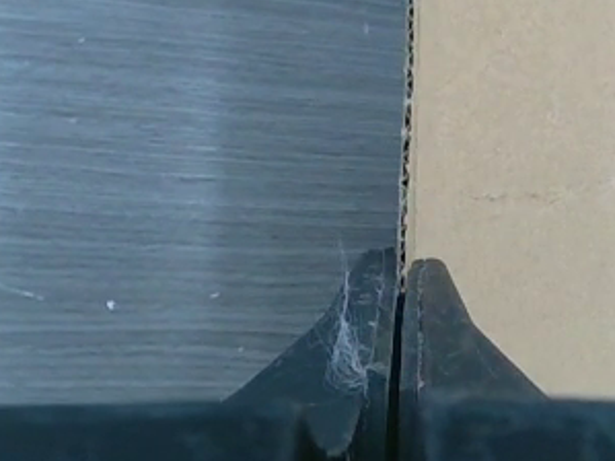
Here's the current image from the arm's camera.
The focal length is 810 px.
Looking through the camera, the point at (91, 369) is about 29.3 cm away.
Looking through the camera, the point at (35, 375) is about 29.0 cm away.
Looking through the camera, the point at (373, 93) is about 33.8 cm away.
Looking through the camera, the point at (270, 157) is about 32.4 cm away.
